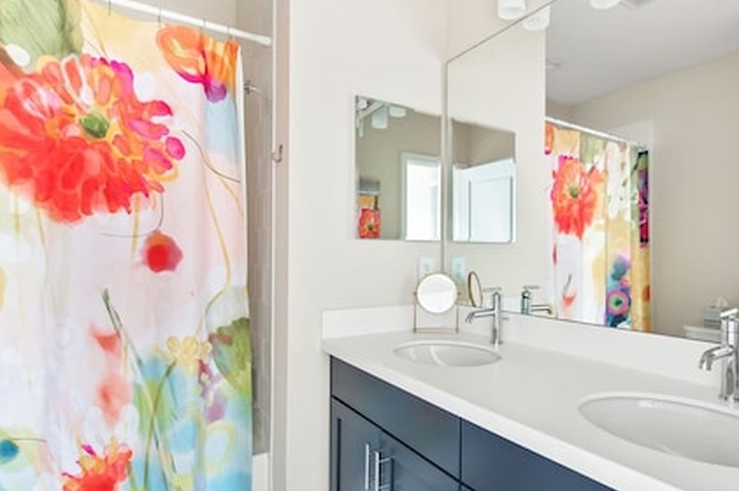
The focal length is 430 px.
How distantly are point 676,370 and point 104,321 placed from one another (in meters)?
1.67

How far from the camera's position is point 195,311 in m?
1.60

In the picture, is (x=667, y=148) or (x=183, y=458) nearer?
(x=667, y=148)

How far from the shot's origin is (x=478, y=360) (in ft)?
4.78

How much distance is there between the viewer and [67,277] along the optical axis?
4.80 feet

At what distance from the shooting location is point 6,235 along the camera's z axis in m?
1.38

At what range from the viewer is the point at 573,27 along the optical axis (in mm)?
1325

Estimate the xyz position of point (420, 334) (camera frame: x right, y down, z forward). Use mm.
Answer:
(225, 356, 1713)

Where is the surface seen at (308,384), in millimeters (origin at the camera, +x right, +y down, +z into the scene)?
(-197, 501, 1596)

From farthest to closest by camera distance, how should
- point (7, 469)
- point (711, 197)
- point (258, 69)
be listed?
point (258, 69) > point (7, 469) > point (711, 197)

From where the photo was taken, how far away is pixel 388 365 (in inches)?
48.3

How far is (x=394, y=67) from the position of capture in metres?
1.79

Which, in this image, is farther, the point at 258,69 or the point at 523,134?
the point at 258,69

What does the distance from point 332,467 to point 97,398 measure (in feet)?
2.56

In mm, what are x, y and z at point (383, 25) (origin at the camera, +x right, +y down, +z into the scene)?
(80, -891, 1758)

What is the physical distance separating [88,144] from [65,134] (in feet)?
0.19

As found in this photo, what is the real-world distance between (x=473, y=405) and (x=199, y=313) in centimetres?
107

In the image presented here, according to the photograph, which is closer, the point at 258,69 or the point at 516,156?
the point at 516,156

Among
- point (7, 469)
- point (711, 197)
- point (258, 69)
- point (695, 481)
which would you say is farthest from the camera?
point (258, 69)

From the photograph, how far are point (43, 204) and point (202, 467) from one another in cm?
98

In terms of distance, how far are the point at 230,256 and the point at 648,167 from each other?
140cm

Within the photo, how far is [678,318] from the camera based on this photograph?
3.31ft

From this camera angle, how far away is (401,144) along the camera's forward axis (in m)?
1.80
